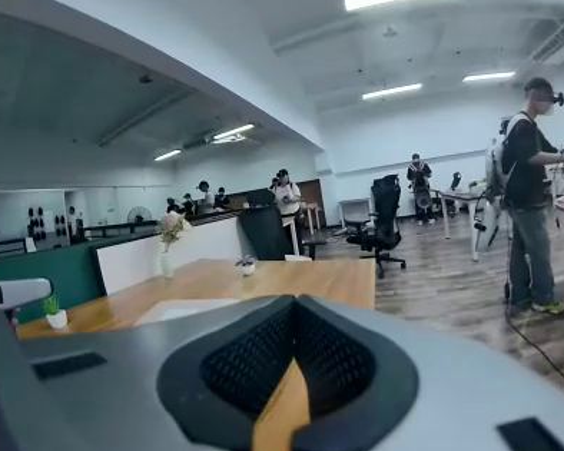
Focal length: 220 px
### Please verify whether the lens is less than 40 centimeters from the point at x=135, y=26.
nope

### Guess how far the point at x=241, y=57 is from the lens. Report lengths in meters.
1.929 meters

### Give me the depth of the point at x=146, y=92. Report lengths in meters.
3.366 meters

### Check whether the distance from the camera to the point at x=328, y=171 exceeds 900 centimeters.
nope

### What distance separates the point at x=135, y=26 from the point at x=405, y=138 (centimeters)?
528.8 centimeters

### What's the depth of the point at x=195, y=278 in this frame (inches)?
38.2 inches

